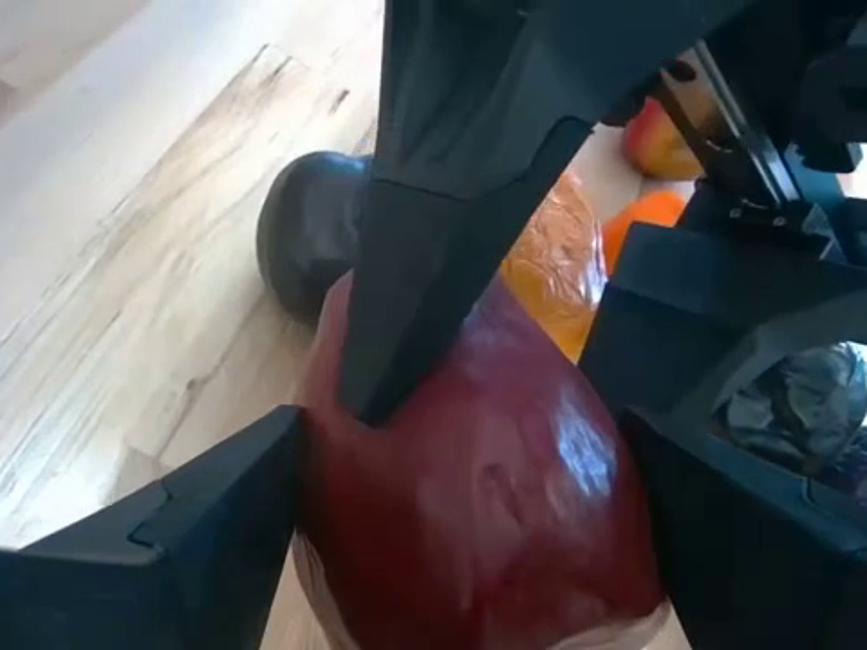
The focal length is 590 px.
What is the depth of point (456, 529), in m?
0.078
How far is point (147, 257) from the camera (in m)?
0.188
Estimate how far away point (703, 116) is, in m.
0.112
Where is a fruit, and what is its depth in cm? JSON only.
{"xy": [468, 472], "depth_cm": 8.1}
